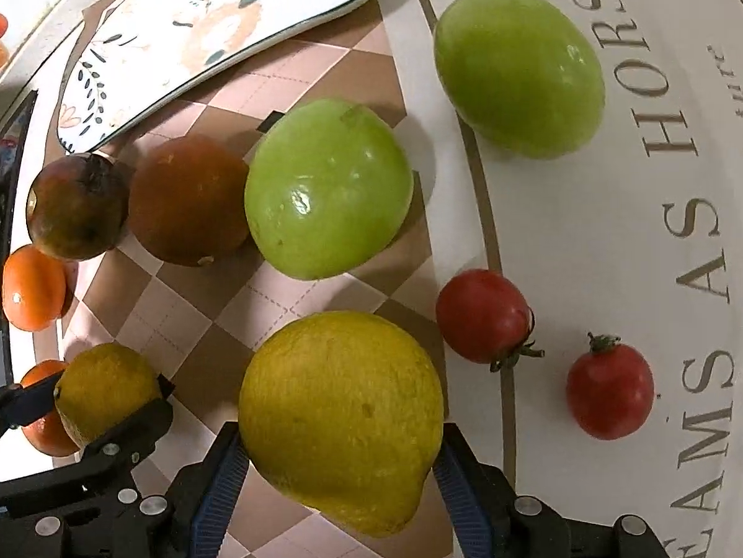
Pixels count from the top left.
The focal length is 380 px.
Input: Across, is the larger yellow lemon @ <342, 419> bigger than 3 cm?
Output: Yes.
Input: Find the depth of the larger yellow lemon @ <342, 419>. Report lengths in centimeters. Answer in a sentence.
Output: It's 9 cm away.
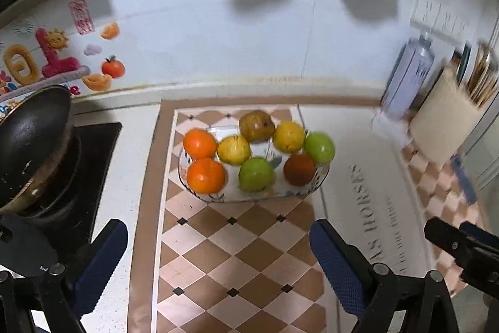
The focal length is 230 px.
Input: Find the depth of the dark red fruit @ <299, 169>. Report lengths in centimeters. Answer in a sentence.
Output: It's 35 cm away.
